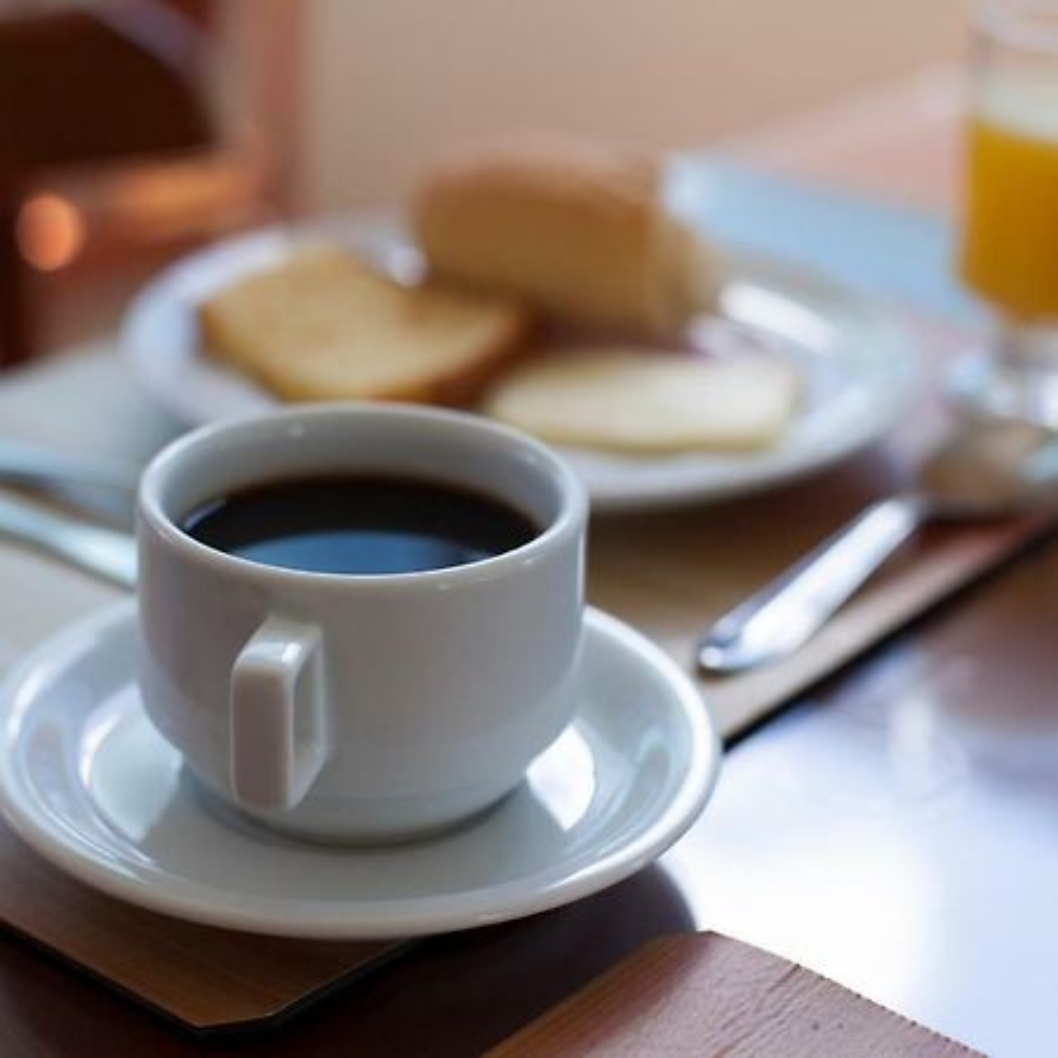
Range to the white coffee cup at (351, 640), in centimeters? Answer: 56.4 centimeters
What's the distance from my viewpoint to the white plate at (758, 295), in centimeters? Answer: 88.8 centimeters
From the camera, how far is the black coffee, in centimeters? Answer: 62.0 centimeters
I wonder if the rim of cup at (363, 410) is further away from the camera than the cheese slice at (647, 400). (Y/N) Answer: N
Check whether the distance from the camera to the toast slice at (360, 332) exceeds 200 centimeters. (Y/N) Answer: N
